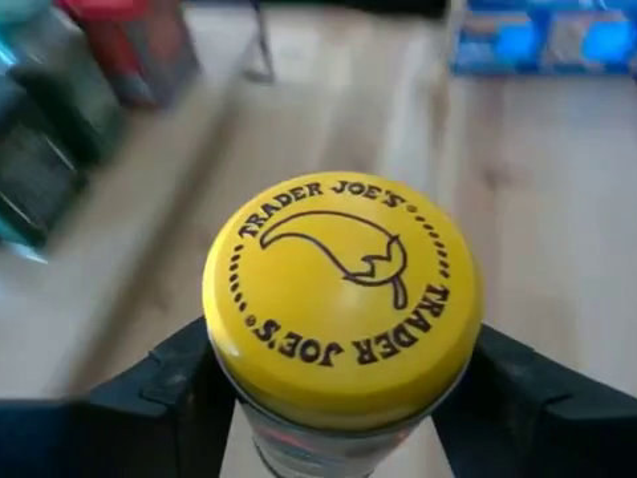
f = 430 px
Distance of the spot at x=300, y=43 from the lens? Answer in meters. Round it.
0.44
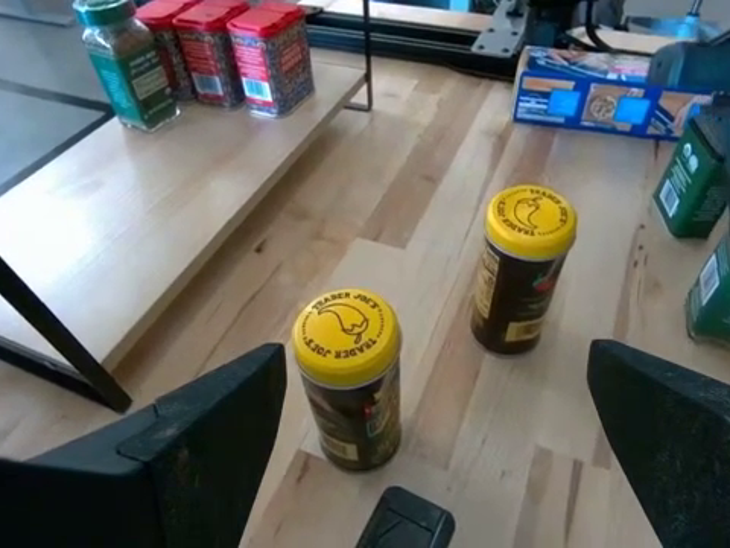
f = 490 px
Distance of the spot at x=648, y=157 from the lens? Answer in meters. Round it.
0.48
